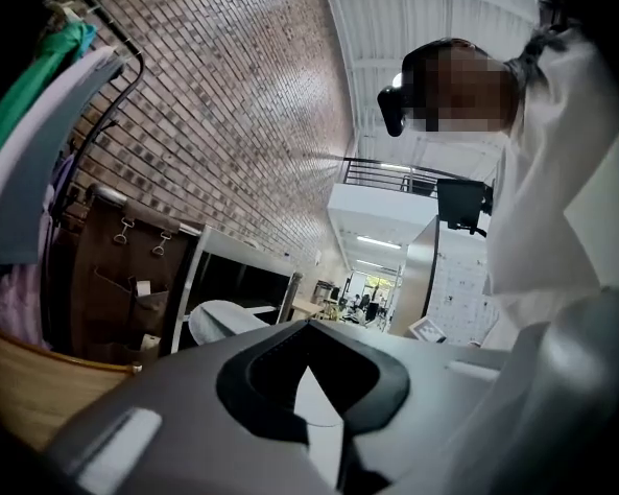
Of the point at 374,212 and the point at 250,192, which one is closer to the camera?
the point at 250,192

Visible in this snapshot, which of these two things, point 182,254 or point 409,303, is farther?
point 409,303

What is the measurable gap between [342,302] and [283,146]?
4.947 metres

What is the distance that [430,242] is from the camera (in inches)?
46.30

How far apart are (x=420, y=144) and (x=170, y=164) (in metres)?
5.612

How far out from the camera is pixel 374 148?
4259 millimetres

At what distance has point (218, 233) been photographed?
1.556 feet

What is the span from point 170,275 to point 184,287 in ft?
0.181

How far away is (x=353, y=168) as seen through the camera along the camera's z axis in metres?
3.385

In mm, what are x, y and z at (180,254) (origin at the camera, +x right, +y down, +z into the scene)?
(-382, 22, 385)

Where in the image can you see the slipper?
[223,319]

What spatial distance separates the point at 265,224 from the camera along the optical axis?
149.6cm

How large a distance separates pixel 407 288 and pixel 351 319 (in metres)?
4.004

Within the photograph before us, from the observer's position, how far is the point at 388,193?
278.3 cm

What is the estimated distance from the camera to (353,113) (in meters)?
3.431

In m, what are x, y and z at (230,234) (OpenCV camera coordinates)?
(-0.609, -0.099, 1.125)

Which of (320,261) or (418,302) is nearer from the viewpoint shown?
(418,302)

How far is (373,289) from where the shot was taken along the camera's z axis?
5.037 m
